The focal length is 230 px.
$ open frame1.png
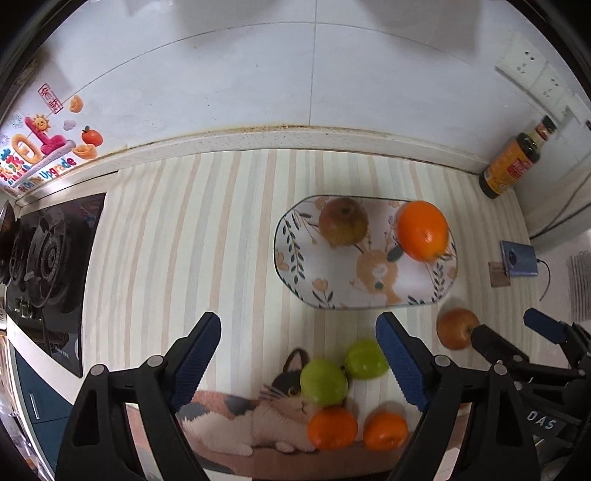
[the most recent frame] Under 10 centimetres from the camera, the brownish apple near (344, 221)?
No
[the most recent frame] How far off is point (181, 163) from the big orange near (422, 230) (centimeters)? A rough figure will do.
42 centimetres
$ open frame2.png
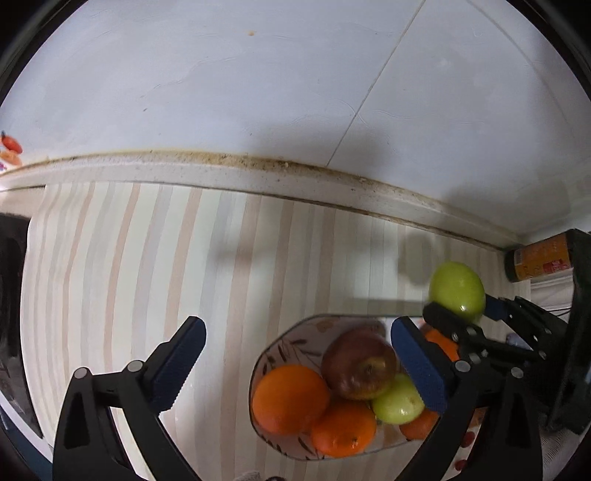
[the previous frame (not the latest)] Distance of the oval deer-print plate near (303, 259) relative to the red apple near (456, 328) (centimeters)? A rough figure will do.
24 centimetres
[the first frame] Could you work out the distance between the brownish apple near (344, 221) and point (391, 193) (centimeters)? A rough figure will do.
15 centimetres
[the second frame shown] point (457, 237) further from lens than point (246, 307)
Yes
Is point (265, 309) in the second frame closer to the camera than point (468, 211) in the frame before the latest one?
Yes
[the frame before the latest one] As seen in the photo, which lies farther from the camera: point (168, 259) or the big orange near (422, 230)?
Point (168, 259)
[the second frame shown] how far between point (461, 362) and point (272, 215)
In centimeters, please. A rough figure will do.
21 centimetres
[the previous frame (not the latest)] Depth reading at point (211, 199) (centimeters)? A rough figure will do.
34 centimetres
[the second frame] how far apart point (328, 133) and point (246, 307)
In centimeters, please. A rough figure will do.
18 centimetres
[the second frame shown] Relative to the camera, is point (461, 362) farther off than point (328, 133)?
No
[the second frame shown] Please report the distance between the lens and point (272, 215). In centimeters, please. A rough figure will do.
24 centimetres
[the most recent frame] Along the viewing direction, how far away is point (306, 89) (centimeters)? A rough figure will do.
14 centimetres
